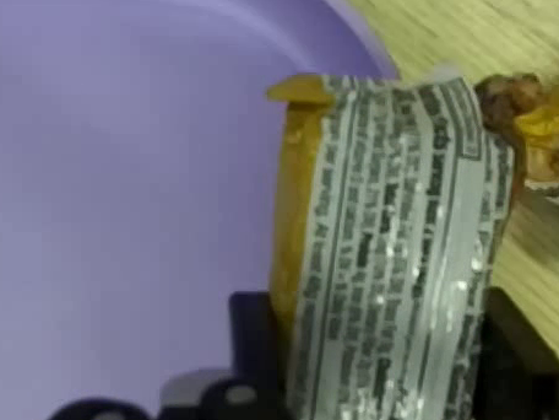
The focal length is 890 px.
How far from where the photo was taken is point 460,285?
15.3cm

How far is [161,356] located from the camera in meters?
0.24

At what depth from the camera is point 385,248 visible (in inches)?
6.01

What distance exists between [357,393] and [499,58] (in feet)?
0.36

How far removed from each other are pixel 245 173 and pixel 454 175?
91 millimetres

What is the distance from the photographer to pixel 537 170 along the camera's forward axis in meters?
0.22

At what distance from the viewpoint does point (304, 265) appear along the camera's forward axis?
0.15 metres

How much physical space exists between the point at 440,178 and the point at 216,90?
94 mm

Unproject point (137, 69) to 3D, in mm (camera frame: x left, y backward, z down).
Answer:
(37, -230, -36)

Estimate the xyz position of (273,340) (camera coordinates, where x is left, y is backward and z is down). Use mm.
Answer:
(1, -151, 22)

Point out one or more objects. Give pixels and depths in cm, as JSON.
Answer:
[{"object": "grey-labelled bar", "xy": [394, 225], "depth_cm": 15.2}]

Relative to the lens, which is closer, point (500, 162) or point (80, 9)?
point (500, 162)

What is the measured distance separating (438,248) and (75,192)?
118mm

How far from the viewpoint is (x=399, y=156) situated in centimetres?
15.2

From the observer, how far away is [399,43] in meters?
0.23

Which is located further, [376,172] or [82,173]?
[82,173]

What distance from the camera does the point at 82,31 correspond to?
229 millimetres
